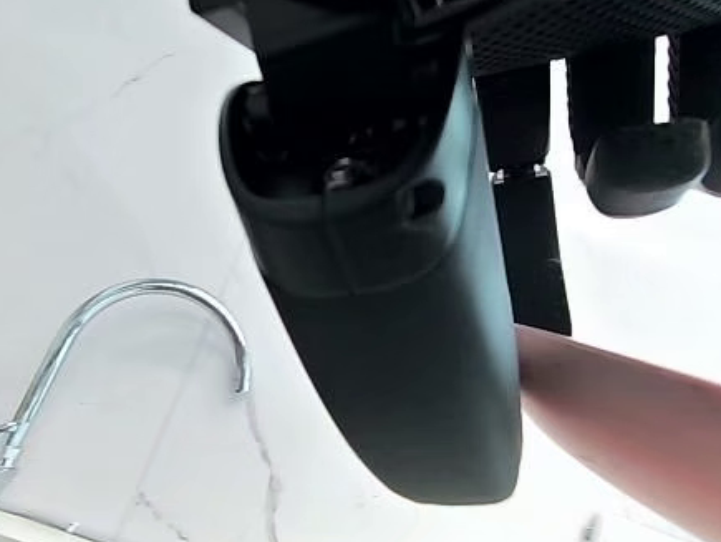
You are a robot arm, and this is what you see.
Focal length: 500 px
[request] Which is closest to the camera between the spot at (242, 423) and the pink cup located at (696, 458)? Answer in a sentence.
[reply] I'd say the pink cup located at (696, 458).
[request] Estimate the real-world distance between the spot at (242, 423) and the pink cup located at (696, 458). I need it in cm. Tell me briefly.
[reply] Roughly 46.6 cm.
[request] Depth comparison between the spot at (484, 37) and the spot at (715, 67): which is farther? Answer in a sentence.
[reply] I'd go with the spot at (715, 67).
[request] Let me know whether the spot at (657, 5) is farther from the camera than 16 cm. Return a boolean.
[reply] false
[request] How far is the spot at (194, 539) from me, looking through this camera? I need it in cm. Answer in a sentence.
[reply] The depth is 47.1 cm.
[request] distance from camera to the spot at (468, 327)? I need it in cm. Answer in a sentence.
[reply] I'd say 6.1 cm.
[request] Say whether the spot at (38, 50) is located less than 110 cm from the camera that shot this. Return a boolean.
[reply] true
